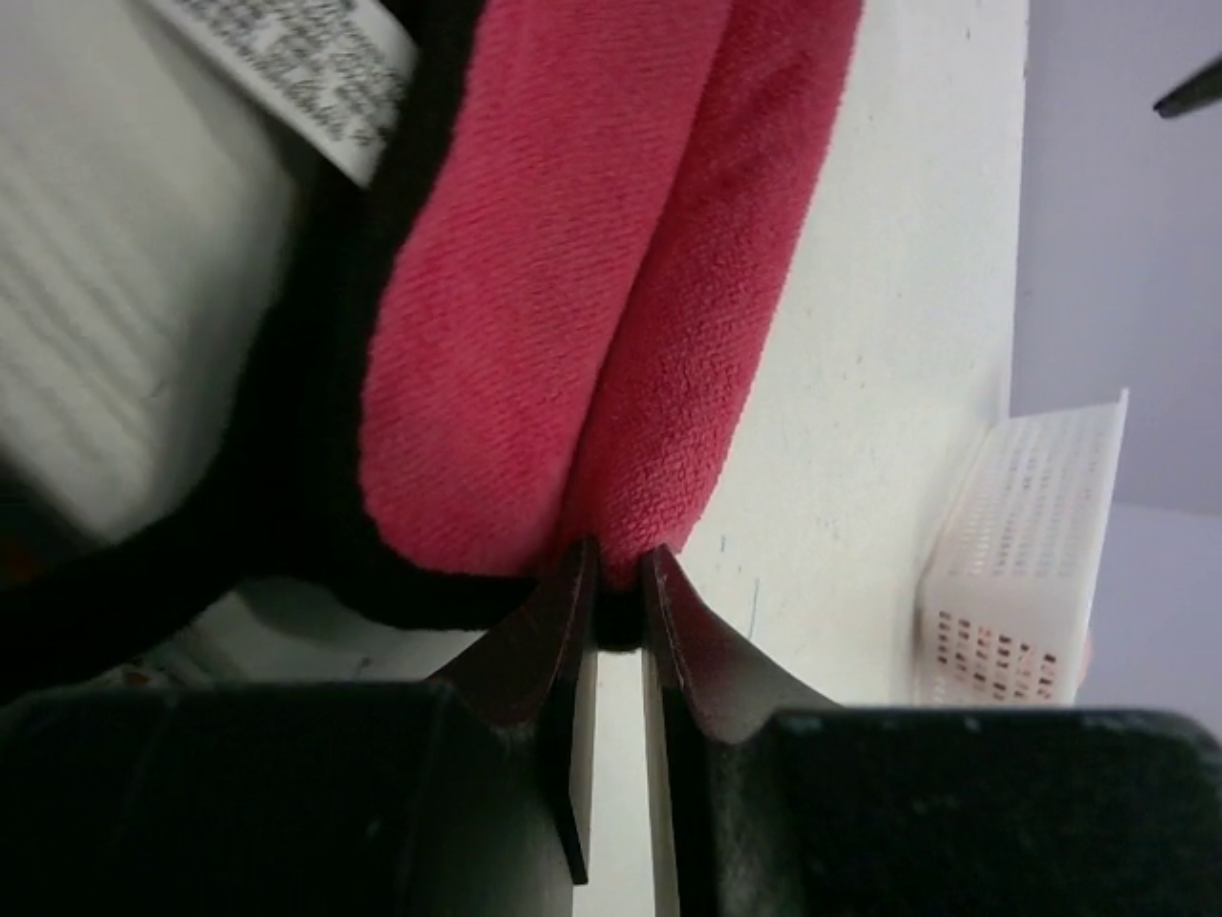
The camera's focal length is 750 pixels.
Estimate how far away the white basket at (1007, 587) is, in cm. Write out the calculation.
Actual size ~ 11.3 cm
Edge pixels: (942, 533), (1098, 560)
Size in the image = sqrt((1098 - 942)**2 + (560 - 533)**2) = 158 px
Distance = focal length * actual size / size in the image = 750 * 11.3 / 158 = 53.6 cm
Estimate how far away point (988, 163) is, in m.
0.524
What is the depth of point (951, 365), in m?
0.521
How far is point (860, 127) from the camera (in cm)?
30.3
